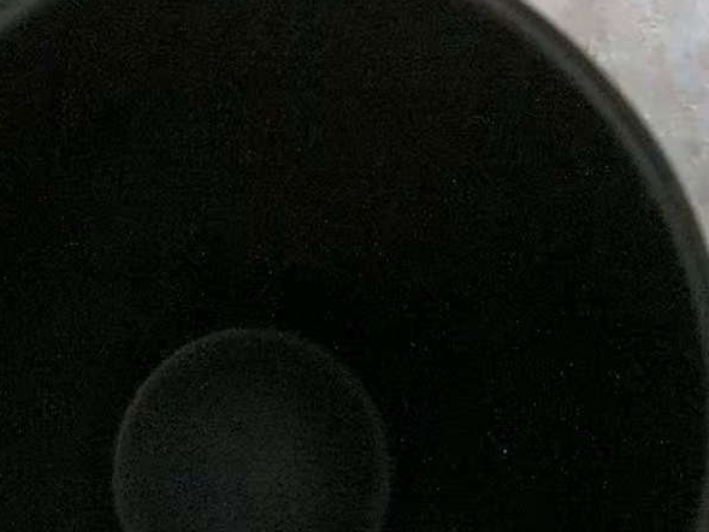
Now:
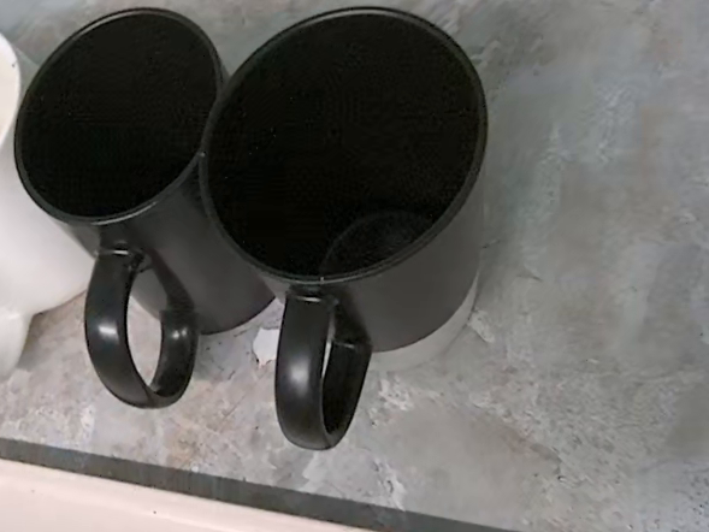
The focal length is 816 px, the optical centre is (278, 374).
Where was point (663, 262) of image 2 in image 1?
hidden
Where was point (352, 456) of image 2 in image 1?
out of view
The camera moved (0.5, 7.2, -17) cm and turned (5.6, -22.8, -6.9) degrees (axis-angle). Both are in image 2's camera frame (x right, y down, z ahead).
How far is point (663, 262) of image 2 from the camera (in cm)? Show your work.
In image 1: hidden, so can't triangulate
Depth: about 30.5 cm
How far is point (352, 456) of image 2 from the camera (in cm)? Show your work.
In image 1: out of view, so can't triangulate
Depth: about 31.6 cm
